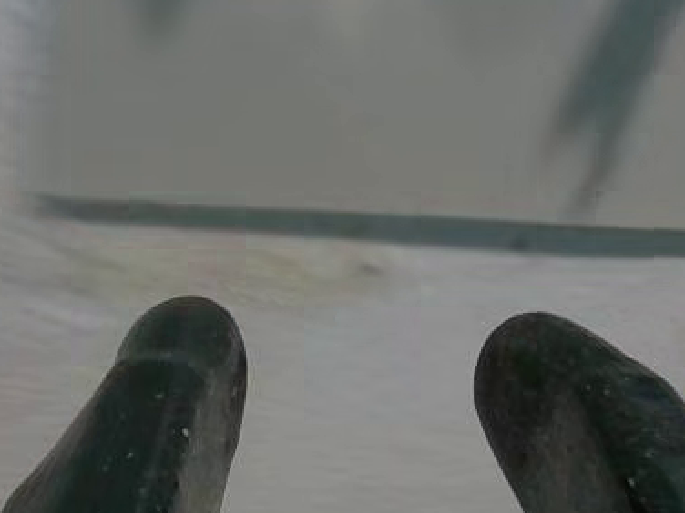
### how far past the spot at column 206, row 395 is the spot at column 155, row 231, depth-wise
4.3 in

### Tell me how far into the scene the spot at column 654, row 201 sits, measured from the camera.
9.2 in

### farther from camera: the spot at column 613, row 295 or the spot at column 623, row 124?
the spot at column 613, row 295

### Estimate depth: the spot at column 578, row 468.
3.0 in

### Please verify whether the lens is less than 4 in from the spot at column 146, row 230. Yes or no?
no

### Kindly provide the distance between the spot at column 206, row 395 and the spot at column 654, row 201.
7.6 in

### Find the real distance, not the image one, between the spot at column 623, row 124 and the spot at column 146, row 230.
5.2 in

### Roughly how far is the spot at column 613, row 295 from the spot at column 155, row 231 in the actual scene?
5.9 in

